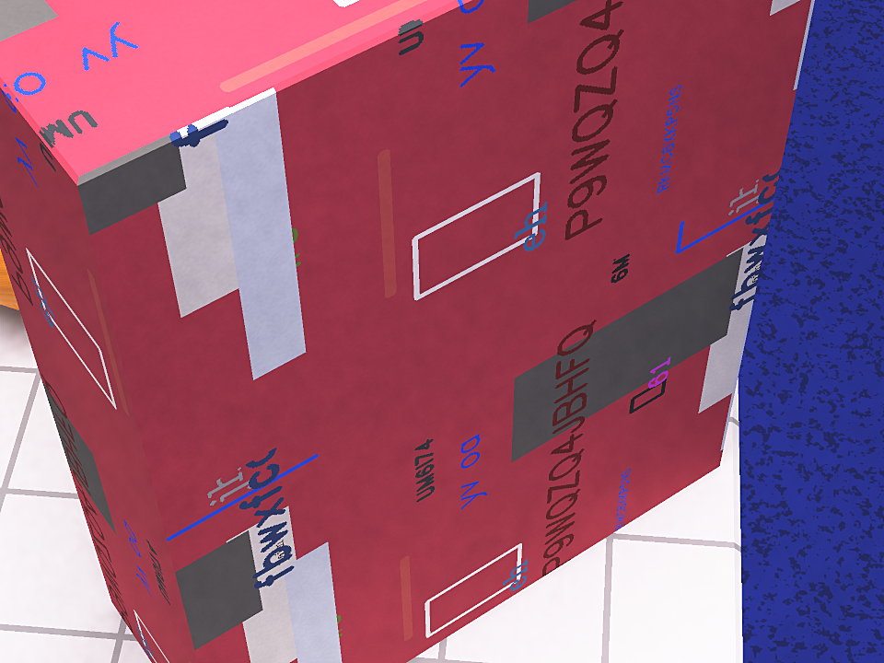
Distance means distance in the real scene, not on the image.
- For the log: distance between the spot at pixel <802, 124> and the spot at pixel <680, 484>?
- 58.0 inches
- What's the camera's distance to the spot at pixel <4, 49>?
- 10.6 inches
- How far off is the spot at pixel <284, 586> from whoever took this picture?
- 14.4 inches
- Looking at this photo, what's the depth of the spot at pixel <802, 124>?
- 73.4 inches
